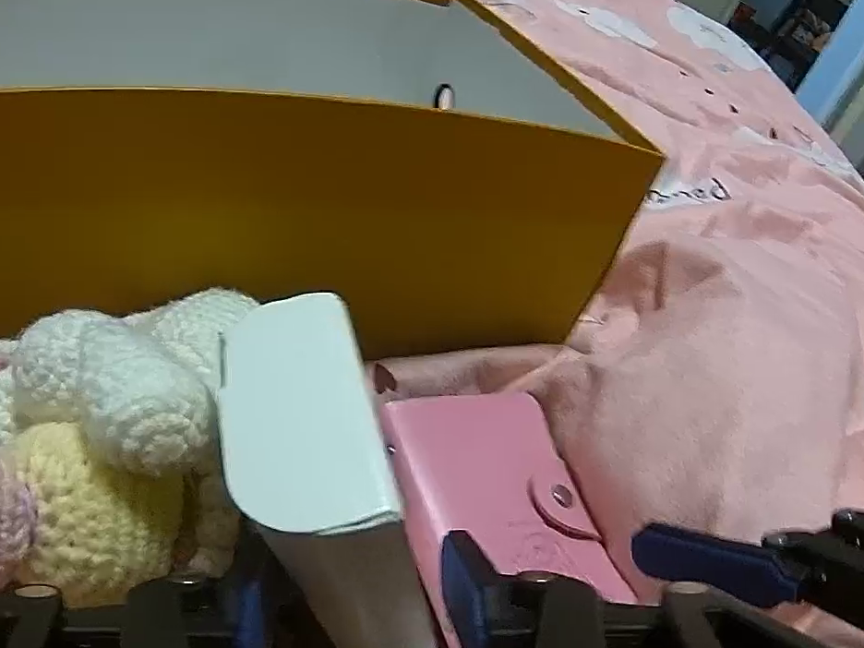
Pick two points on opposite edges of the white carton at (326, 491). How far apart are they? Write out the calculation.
Real size ≈ 2.7 cm
Endpoints: (245, 514), (391, 474)
Apparent size = sqrt((391 - 245)^2 + (514 - 474)^2) = 151 px
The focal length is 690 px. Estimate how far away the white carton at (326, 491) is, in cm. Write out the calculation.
Distance from the camera = focal length * real size / apparent size = 690 * 2.7 / 151 = 12.3 cm
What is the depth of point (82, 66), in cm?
34.4
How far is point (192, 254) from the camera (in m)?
0.226
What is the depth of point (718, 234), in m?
0.409
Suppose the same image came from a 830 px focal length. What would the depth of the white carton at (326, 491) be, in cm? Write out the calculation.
Distance from the camera = focal length * real size / apparent size = 830 * 2.7 / 151 = 14.8 cm
